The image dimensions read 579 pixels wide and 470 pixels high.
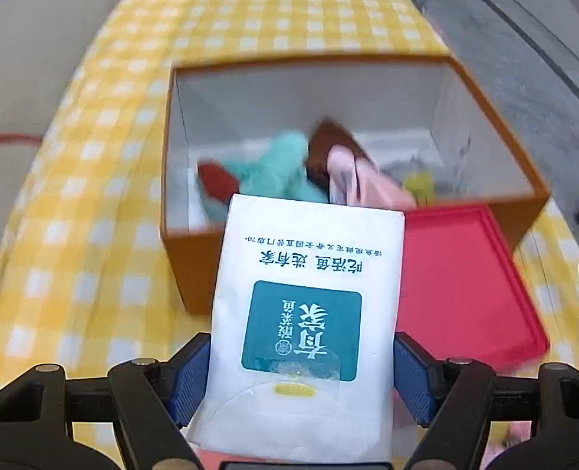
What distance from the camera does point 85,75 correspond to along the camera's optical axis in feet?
1.919

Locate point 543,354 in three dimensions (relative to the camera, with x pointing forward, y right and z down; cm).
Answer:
(21.9, 14.7, 6.9)

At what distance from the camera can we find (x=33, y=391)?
82 mm

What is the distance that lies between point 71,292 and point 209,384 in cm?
29.1

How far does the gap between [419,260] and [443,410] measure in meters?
0.190

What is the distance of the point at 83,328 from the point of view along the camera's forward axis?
1.131ft

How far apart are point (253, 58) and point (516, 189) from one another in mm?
270

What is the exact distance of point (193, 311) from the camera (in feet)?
1.145

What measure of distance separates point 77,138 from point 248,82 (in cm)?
23.8

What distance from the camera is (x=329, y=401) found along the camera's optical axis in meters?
0.130

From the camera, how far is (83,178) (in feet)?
1.487

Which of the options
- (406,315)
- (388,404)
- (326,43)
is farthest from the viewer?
(326,43)

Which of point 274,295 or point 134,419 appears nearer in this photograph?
point 134,419

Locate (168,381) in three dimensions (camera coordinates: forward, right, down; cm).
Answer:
(10.5, -3.1, 3.7)

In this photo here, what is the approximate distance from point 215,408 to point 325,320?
46 mm

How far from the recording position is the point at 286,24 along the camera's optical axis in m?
0.674

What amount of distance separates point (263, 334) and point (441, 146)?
402 millimetres

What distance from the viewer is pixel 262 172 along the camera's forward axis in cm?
34.4

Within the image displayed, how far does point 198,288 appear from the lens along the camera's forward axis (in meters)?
0.318

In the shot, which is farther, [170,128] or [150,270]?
[150,270]

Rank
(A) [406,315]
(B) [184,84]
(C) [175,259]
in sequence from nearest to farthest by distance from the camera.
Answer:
(A) [406,315]
(C) [175,259]
(B) [184,84]

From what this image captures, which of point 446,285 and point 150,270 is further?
point 150,270

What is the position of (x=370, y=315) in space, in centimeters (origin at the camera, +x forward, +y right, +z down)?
(14.3, 2.7, 2.7)
